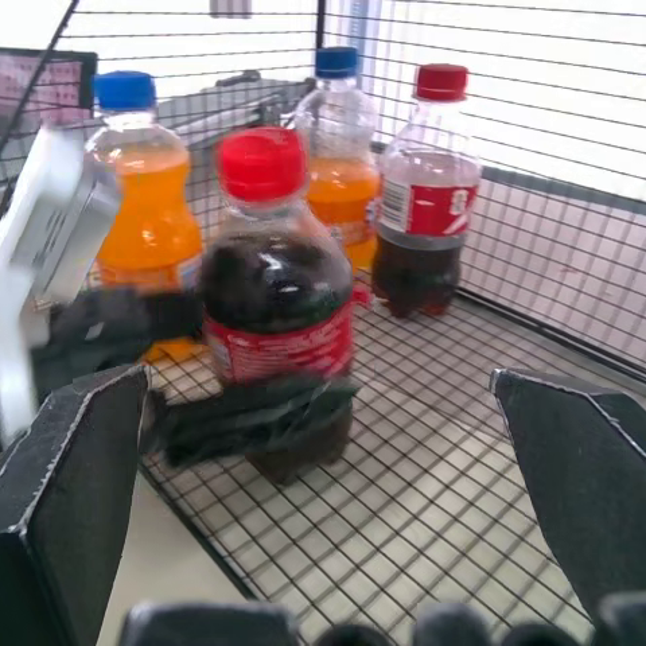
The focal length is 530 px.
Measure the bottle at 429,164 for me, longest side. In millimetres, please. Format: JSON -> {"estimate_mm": 151}
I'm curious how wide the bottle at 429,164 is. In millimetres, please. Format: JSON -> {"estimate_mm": 57}
